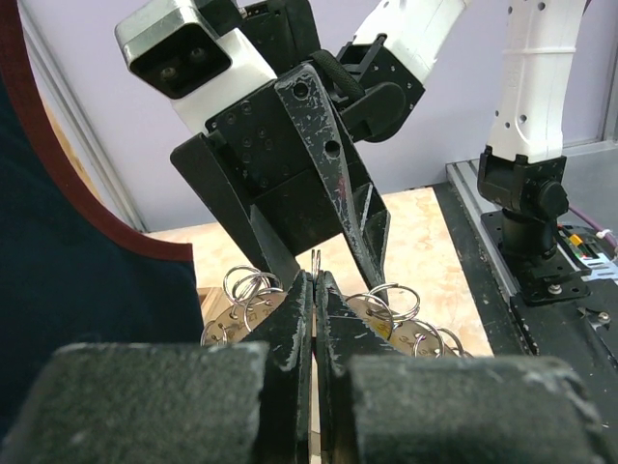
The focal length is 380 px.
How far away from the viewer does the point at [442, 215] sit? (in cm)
63.5 cm
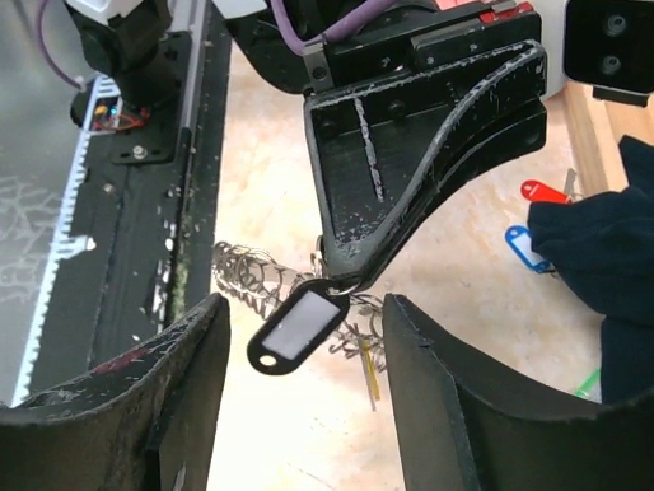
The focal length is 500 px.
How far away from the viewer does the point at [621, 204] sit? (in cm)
38.7 cm
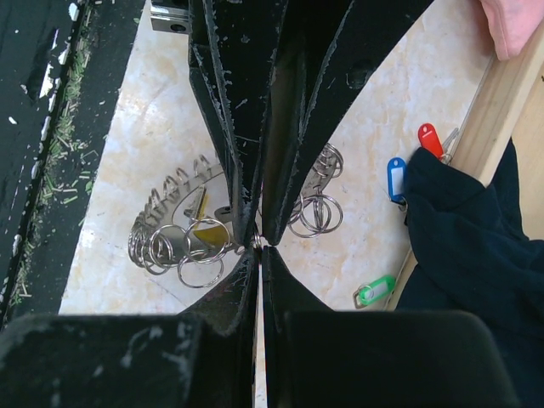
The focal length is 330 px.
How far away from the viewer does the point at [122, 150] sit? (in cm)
28.1 cm
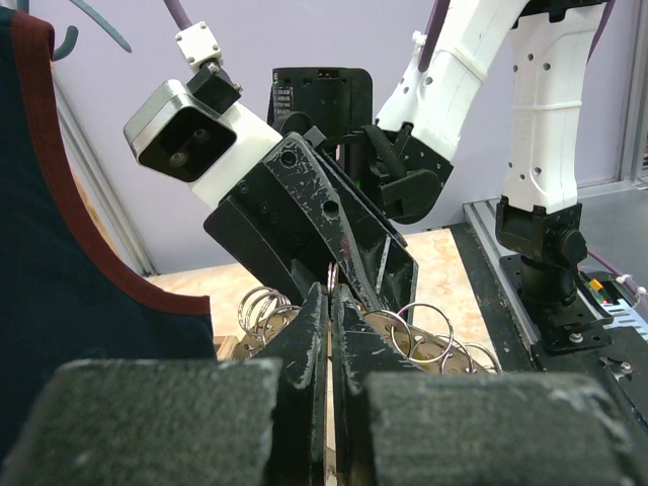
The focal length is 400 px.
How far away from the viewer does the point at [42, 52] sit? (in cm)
23.3 cm
